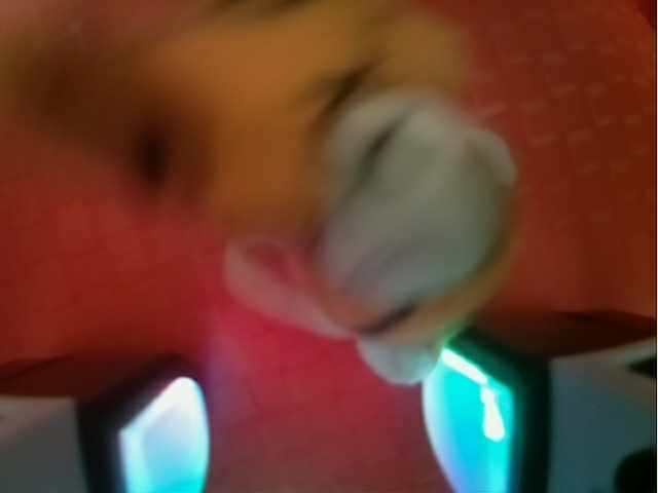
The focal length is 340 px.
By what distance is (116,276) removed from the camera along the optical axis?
78 mm

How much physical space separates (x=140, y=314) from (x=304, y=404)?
4.5cm

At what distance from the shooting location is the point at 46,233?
3.04 inches

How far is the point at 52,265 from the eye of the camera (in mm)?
78

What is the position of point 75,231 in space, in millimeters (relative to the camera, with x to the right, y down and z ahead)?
(-56, -5, 78)

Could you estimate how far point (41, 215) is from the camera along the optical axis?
0.252 feet

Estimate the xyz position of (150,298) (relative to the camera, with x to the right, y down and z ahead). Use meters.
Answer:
(-0.038, 0.011, 0.079)

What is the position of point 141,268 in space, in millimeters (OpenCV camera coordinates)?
(-40, 4, 79)

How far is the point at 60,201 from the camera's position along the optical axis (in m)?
0.077

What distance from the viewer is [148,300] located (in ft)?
0.258

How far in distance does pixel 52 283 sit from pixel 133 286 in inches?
0.80

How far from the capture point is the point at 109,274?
0.078 metres

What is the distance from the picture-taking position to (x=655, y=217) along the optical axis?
8.2cm

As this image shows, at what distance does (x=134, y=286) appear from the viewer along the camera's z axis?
79mm
